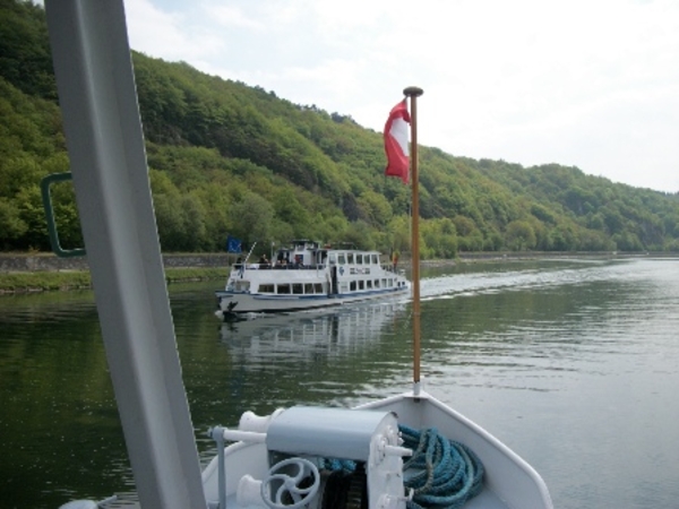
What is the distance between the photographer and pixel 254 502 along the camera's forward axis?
13.7 feet

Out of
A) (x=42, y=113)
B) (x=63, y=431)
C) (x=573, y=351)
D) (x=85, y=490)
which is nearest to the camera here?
(x=85, y=490)

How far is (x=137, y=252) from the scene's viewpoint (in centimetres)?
185

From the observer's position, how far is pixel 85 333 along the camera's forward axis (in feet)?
78.0

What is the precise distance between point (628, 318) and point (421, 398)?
26767 mm

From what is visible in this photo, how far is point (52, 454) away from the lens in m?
10.4

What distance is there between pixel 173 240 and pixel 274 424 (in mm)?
60147

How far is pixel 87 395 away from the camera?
14.6m

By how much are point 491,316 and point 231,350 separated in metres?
15.1

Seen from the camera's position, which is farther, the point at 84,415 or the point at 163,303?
the point at 84,415

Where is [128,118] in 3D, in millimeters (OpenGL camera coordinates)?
(-594, 384, -1795)

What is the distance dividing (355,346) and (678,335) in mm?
13022

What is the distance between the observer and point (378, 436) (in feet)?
13.3

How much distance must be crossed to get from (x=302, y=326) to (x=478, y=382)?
38.4 ft

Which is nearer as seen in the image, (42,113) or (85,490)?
(85,490)

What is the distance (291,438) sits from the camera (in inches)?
161

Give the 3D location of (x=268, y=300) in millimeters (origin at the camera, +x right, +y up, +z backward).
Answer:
(-3296, -2136, -29734)

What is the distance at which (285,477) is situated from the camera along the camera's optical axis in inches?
145

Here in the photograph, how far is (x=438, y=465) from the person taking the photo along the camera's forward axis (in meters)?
5.66

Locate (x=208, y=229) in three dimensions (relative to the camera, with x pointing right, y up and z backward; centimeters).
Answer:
(-1415, 276, -6906)

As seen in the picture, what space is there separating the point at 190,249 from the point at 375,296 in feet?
106

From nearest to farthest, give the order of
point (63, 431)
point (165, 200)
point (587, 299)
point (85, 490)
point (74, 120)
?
point (74, 120), point (85, 490), point (63, 431), point (587, 299), point (165, 200)
